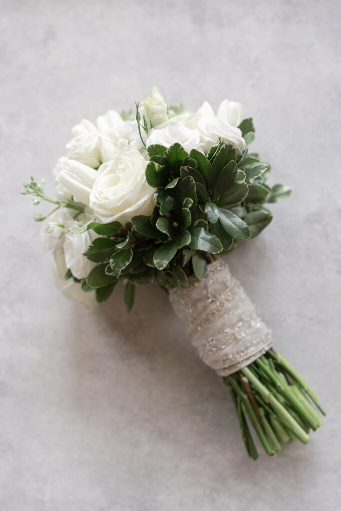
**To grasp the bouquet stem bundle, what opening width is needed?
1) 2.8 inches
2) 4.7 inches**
1

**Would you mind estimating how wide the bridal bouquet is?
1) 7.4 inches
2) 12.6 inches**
1

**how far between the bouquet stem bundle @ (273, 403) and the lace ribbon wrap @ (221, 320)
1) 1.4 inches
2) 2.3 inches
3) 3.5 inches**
3

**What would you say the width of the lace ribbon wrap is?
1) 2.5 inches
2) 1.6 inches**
1

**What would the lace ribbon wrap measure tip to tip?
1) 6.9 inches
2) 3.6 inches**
2

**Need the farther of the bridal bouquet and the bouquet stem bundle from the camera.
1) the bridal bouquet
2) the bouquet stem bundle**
2

